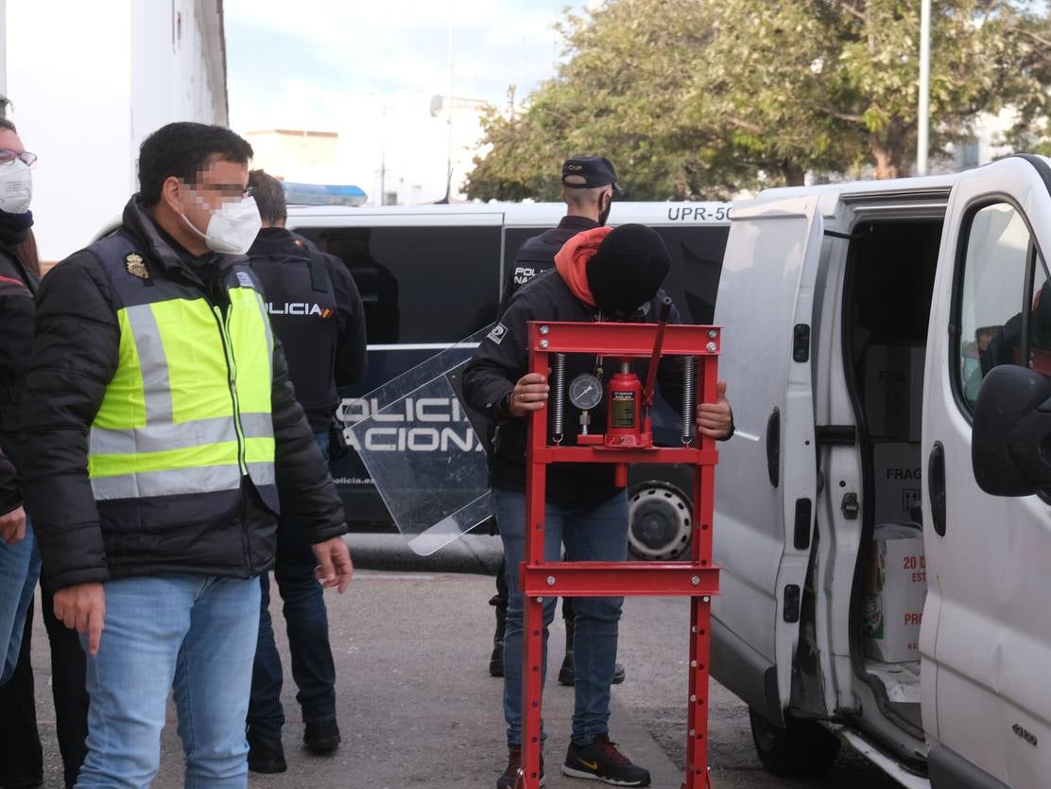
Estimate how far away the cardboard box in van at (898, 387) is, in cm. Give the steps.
Edge pixels: (895, 343), (890, 440)
Actual size ≈ 34.5 cm
Size in pixels = √((895 - 890)² + (440 - 343)²) = 97 px
Focal length ≈ 1640 px
Depth = focal length · actual size / size in pixels = 1640 · 34.5 / 97 = 583.3 cm
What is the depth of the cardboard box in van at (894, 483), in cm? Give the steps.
Edge pixels: (897, 442), (897, 524)
Actual size ≈ 28.4 cm
Size in pixels = 524 - 442 = 82 px
Depth = focal length · actual size / size in pixels = 1640 · 28.4 / 82 = 568.0 cm
